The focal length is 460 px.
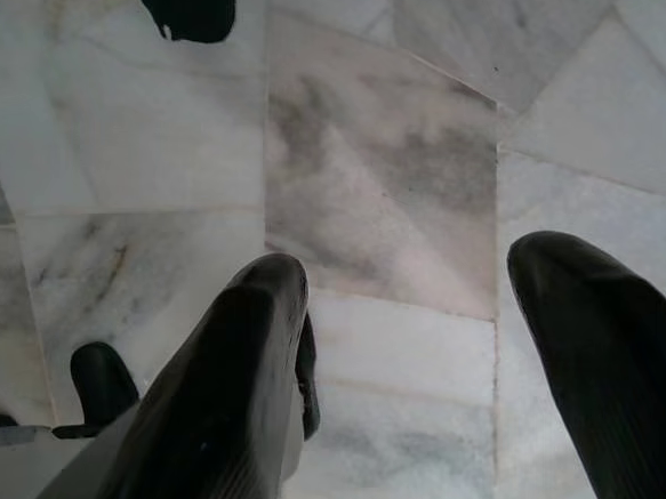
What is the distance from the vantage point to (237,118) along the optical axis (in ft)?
2.12

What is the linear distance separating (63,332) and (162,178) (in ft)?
0.85

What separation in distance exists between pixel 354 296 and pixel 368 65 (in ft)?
1.06

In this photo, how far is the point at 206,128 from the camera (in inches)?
25.44

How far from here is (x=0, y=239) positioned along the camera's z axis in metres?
0.66

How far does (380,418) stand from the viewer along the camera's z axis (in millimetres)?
636

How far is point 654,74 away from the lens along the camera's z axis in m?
0.64

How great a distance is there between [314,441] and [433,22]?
0.61 meters

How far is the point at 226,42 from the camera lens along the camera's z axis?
0.64 meters

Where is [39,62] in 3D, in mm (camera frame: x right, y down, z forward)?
(-420, -268, 655)

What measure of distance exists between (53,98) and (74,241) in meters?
0.21

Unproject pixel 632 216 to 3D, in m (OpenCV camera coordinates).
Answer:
(0.419, -0.047, 0.637)

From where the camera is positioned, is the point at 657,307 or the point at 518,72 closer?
the point at 657,307

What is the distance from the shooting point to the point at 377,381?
63.7 centimetres

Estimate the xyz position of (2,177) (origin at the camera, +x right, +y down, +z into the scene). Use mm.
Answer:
(-472, -103, 657)

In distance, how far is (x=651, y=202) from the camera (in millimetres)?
638

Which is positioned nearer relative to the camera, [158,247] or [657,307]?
[657,307]

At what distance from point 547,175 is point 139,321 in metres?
0.61

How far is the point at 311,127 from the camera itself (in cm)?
64.3

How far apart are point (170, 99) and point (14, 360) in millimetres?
430
